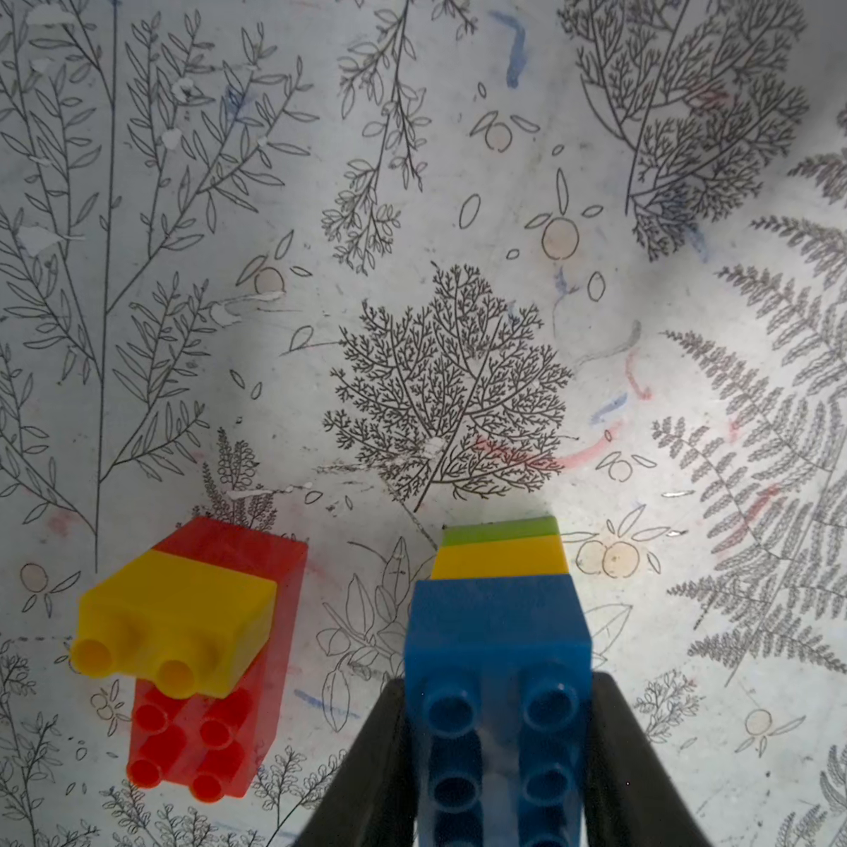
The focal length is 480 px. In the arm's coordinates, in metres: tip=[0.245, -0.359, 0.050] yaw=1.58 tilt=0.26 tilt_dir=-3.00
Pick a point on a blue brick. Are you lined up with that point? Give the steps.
Blue brick: at (500, 642)
Going straight down, the gripper lands at: (493, 696)
Gap right in the image ≈ 0.002 m
Gap up in the image ≈ 0.020 m
Image right, in the arm's axes = (cos(yaw), sin(yaw)) = (cos(1.58), sin(1.58)) = (-0.009, 1.000)
Image up, in the arm's axes = (-sin(yaw), cos(yaw)) = (-1.000, -0.009)
Move = gap right × image right + gap up × image up = 0.002 × (-0.009, 1.000) + 0.020 × (-1.000, -0.009) = (-0.020, 0.002) m
New position = tip + move = (0.245, -0.359) + (-0.020, 0.002) = (0.225, -0.357) m
Length of the move = √((-0.020)² + 0.002²) = 0.02010 m
Lined up (within 0.02 m)? 0.02010 ≥ 0.02, so no
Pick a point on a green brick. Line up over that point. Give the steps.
Green brick: at (529, 527)
Going straight down, the gripper lands at: (493, 696)
Gap right in the image ≈ 0.008 m
Gap up in the image ≈ 0.018 m
Image right, in the arm's axes = (cos(yaw), sin(yaw)) = (cos(1.58), sin(1.58)) = (-0.009, 1.000)
Image up, in the arm's axes = (-sin(yaw), cos(yaw)) = (-1.000, -0.009)
Move = gap right × image right + gap up × image up = 0.008 × (-0.009, 1.000) + 0.018 × (-1.000, -0.009) = (-0.018, 0.008) m
New position = tip + move = (0.245, -0.359) + (-0.018, 0.008) = (0.227, -0.351) m
Length of the move = √((-0.018)² + 0.008²) = 0.01970 m
Lined up before the move (within 0.02 m)? 0.01970 < 0.02, so yes
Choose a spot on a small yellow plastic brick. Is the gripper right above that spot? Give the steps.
Small yellow plastic brick: at (176, 619)
Going straight down, the gripper lands at: (493, 696)
Gap right in the image ≈ -0.064 m
Gap up in the image ≈ 0.015 m
Image right, in the arm's axes = (cos(yaw), sin(yaw)) = (cos(1.58), sin(1.58)) = (-0.009, 1.000)
Image up, in the arm's axes = (-sin(yaw), cos(yaw)) = (-1.000, -0.009)
Move = gap right × image right + gap up × image up = -0.064 × (-0.009, 1.000) + 0.015 × (-1.000, -0.009) = (-0.014, -0.064) m
New position = tip + move = (0.245, -0.359) + (-0.014, -0.064) = (0.231, -0.423) m
Length of the move = √((-0.014)² + (-0.064)²) = 0.066 m
Lined up (within 0.02 m)? 0.066 ≥ 0.02, so no
